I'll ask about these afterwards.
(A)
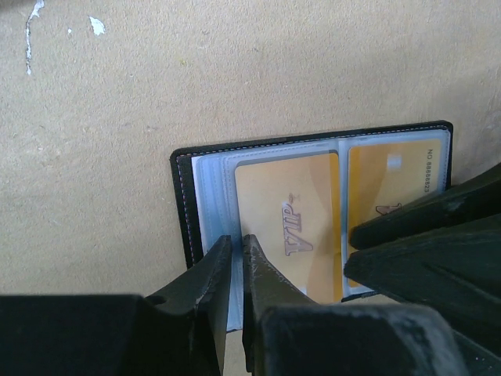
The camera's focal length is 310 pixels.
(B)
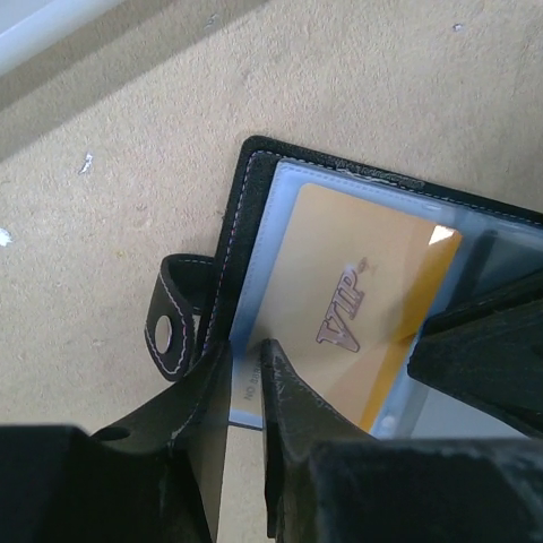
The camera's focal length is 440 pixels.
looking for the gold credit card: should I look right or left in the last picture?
right
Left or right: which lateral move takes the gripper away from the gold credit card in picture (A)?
left
